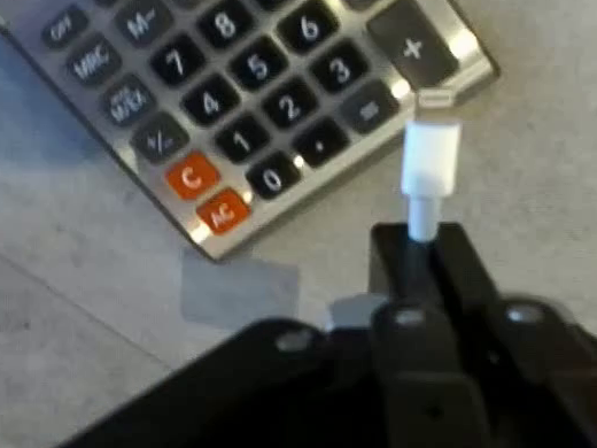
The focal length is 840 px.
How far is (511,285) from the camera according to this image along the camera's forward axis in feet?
0.872

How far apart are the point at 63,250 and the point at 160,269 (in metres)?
0.033

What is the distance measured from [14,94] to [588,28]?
0.169 meters

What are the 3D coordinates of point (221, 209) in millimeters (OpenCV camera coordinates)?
(-23, -4, 251)

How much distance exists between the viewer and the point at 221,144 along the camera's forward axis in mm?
243

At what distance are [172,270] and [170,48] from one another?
0.252 ft

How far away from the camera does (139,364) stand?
0.957 ft

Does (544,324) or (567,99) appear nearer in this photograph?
(544,324)

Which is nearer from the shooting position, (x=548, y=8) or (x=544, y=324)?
(x=544, y=324)

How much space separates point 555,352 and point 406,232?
0.048 metres

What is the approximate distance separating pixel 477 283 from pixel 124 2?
13.6cm

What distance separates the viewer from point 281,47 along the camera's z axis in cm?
23.1

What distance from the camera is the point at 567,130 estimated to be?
0.799 feet

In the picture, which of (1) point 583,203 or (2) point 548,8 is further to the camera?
(1) point 583,203

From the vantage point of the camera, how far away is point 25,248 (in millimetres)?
277

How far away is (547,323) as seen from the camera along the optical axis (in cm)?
12.8

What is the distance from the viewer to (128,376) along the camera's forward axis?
11.57 inches

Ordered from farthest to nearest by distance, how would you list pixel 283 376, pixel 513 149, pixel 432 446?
pixel 513 149, pixel 283 376, pixel 432 446

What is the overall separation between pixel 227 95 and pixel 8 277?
4.14 inches

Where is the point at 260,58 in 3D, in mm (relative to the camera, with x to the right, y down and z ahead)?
(-11, -46, 232)

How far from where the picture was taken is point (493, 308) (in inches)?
5.18

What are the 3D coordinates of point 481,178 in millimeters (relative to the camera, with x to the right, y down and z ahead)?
(54, -14, 252)

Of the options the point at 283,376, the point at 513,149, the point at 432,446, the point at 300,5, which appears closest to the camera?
the point at 432,446
